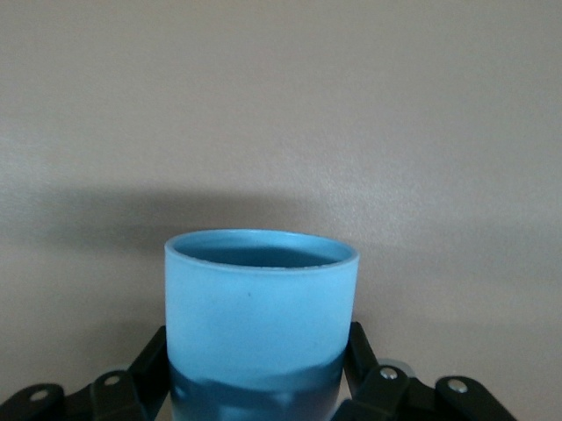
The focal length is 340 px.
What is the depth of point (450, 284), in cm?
17.9
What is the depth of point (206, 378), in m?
0.109
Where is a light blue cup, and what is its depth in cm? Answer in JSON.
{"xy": [260, 300], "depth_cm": 10.2}
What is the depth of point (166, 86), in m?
0.175
